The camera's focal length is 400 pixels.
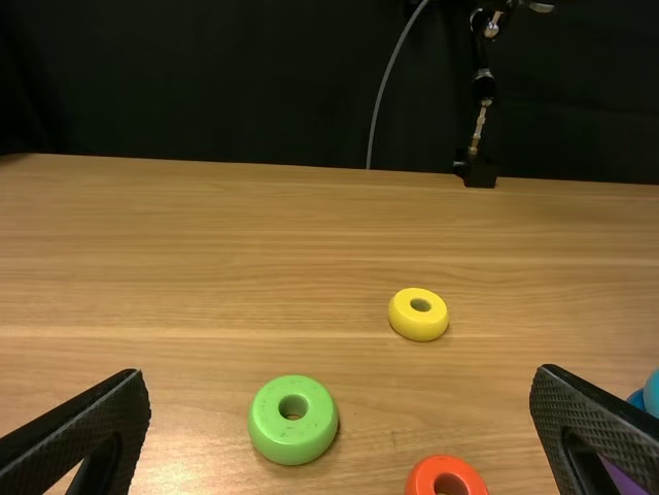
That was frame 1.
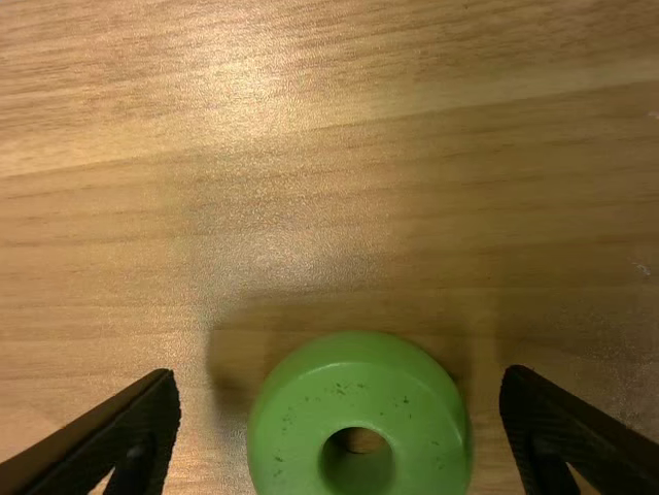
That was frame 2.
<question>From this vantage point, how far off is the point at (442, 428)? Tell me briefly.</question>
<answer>8.5 centimeters, roughly.</answer>
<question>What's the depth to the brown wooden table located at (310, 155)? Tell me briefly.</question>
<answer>Close to 10.2 centimeters.</answer>
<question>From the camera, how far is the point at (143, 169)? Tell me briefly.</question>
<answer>About 10.6 centimeters from the camera.</answer>
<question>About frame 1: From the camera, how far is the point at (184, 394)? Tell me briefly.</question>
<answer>25.9 centimeters, roughly.</answer>
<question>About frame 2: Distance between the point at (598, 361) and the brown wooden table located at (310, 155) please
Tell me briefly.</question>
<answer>~9.0 centimeters</answer>
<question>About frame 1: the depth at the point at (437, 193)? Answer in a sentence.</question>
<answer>It's about 56.6 centimeters away.</answer>
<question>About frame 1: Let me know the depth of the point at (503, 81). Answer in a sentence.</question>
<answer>The depth is 66.8 centimeters.</answer>
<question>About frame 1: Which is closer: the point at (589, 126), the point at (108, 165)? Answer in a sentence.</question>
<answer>It looks like the point at (108, 165) is nearer.</answer>
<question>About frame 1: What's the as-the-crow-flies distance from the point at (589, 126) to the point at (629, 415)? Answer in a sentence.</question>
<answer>They're about 80.2 centimeters apart.</answer>
